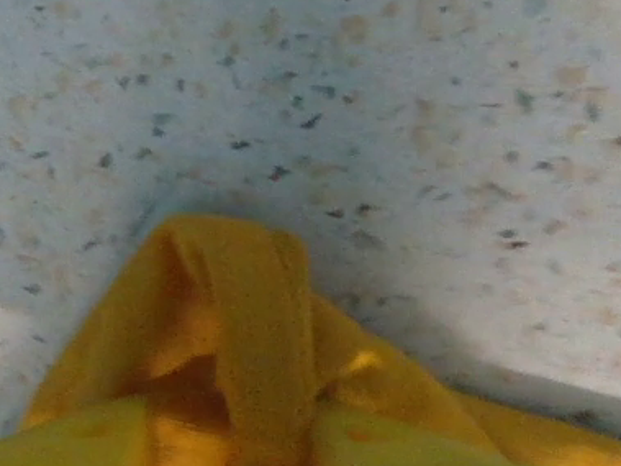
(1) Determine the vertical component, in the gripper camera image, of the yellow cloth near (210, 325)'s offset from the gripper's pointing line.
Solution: About 1.5 cm up.
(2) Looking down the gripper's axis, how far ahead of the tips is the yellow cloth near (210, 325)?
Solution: The yellow cloth near (210, 325) is 0.5 cm ahead.
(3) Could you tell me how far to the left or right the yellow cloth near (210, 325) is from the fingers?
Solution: 0.2 cm to the left, approximately.
